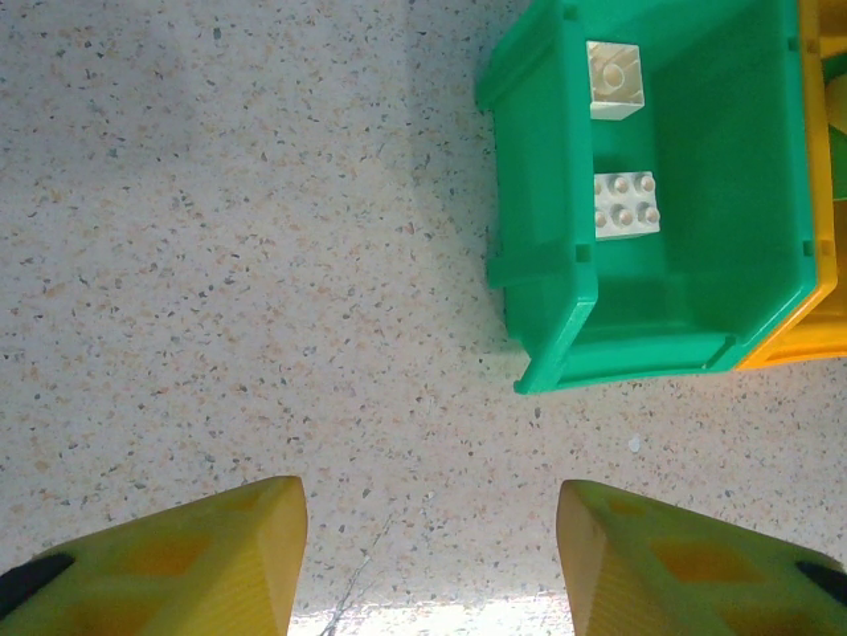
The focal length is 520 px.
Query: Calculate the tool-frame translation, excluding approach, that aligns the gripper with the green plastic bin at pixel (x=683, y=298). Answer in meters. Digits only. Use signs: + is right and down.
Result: 0.14, 0.04
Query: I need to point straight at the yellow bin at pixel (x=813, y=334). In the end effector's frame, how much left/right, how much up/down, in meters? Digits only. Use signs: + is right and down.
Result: 0.20, 0.06
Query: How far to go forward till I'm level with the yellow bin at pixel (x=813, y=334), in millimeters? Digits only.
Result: 169
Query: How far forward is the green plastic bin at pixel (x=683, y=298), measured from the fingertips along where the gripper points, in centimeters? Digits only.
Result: 19
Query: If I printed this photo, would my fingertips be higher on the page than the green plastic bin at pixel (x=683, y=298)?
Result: no
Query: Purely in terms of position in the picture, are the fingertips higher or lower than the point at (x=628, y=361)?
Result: lower
